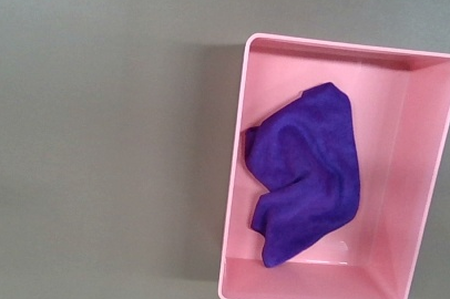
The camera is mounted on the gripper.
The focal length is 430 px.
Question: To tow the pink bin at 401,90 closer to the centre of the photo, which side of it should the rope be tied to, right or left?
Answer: left

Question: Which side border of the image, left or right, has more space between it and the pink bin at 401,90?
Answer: left

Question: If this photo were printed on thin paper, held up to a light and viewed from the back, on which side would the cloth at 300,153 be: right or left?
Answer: left

